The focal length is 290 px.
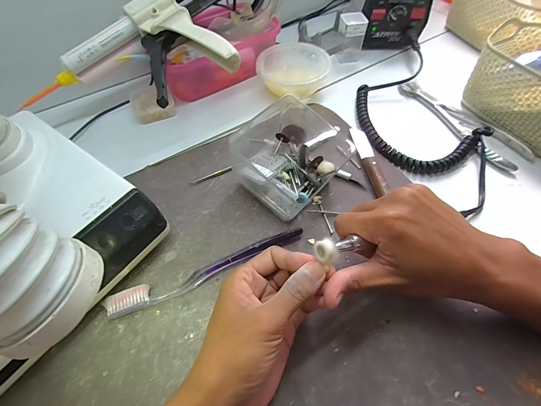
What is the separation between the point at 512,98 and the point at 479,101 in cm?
4.1

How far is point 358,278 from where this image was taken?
20.9 cm

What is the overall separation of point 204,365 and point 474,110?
0.446 m

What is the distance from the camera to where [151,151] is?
0.370 meters

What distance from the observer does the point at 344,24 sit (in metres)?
0.429

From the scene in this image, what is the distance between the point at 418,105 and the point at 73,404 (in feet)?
1.656

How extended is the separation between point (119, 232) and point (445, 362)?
287mm

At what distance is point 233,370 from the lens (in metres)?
0.174

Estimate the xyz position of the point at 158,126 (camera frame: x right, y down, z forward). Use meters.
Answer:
(-0.152, -0.103, 0.393)

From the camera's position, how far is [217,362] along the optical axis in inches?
7.02

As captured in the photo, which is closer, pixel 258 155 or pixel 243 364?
pixel 243 364

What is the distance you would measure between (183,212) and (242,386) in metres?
0.193

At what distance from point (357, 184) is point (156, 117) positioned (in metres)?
0.278

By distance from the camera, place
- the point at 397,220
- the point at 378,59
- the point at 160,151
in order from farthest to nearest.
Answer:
1. the point at 378,59
2. the point at 160,151
3. the point at 397,220

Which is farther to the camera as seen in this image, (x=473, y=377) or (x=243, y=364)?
(x=473, y=377)

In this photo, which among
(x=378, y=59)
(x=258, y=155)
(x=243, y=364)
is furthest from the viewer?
(x=378, y=59)

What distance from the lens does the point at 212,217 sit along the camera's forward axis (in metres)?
0.311

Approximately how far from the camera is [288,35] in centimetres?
52.3

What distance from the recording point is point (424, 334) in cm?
24.5

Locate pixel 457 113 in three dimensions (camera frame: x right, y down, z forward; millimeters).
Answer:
(256, -123, 396)

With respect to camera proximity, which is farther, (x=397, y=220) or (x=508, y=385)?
(x=508, y=385)

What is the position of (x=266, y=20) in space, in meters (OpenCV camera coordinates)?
(-0.005, -0.257, 0.407)

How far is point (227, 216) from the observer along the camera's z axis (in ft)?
1.023
